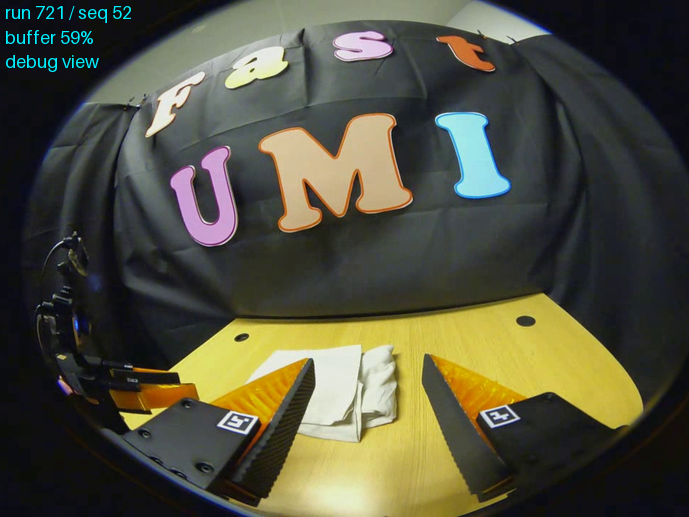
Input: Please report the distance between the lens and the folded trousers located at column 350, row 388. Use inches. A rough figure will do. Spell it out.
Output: fourteen inches
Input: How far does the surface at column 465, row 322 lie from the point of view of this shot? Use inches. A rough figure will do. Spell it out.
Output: twenty-two inches
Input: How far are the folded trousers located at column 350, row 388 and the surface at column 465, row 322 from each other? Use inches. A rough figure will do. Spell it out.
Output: fifteen inches
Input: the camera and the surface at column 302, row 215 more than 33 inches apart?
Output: no
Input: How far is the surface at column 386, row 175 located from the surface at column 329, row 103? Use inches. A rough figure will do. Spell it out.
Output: twelve inches
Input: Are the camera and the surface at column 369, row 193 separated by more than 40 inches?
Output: no
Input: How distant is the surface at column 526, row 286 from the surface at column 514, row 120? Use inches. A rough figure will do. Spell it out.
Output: twenty-three inches
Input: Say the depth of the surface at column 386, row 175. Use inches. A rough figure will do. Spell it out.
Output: twenty-two inches
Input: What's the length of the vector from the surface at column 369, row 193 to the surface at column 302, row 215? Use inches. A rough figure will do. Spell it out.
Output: eight inches
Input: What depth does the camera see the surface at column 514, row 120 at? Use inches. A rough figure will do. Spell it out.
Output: seventeen inches
